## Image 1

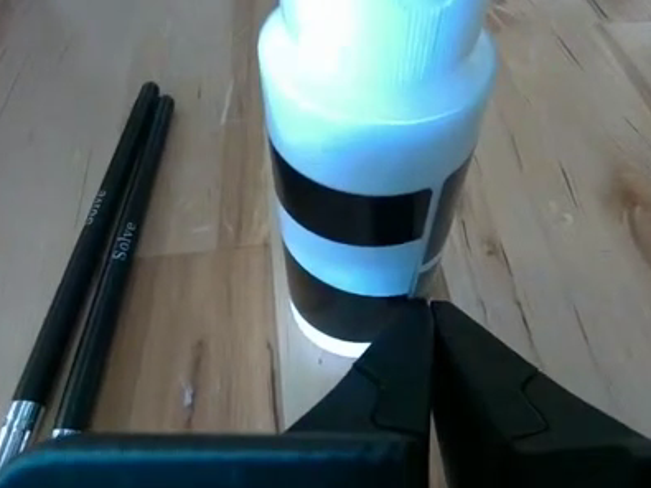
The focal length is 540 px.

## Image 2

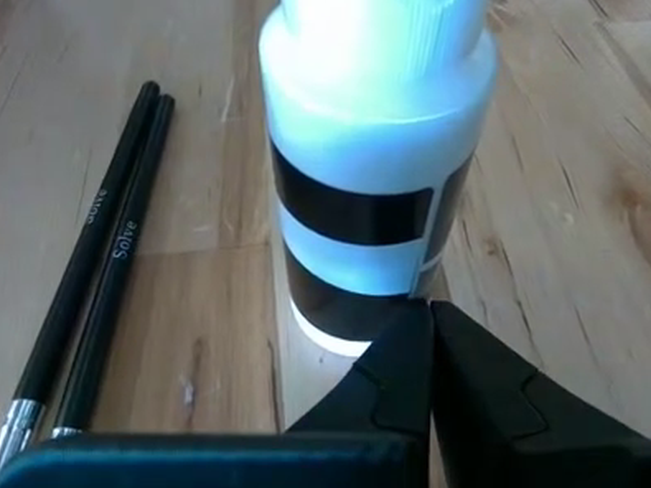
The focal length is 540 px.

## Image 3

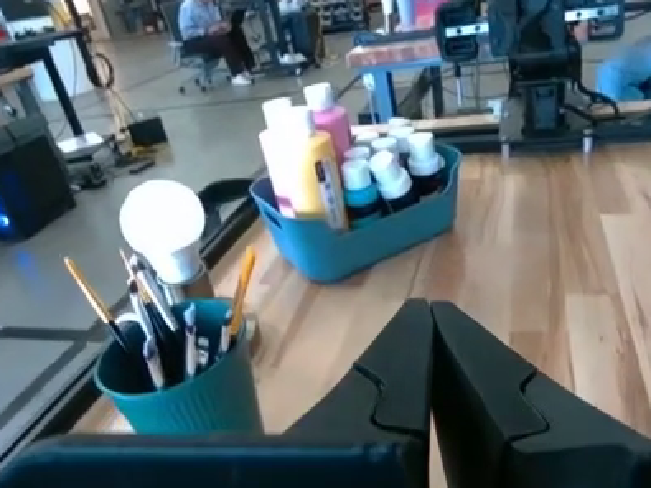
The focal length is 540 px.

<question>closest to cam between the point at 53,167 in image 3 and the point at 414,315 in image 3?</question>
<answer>the point at 414,315 in image 3</answer>
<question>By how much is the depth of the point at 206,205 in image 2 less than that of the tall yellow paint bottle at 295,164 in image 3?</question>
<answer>32.8 cm</answer>
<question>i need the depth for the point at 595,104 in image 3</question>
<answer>71.3 cm</answer>
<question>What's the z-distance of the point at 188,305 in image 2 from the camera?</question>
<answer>13.6 cm</answer>
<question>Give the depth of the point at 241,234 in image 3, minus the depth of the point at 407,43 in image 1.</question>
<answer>60.6 cm</answer>
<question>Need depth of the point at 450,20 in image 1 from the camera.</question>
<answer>6.3 cm</answer>
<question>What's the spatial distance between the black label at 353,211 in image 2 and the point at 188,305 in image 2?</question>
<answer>6.8 cm</answer>
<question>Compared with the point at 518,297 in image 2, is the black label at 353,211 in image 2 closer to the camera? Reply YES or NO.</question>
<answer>YES</answer>
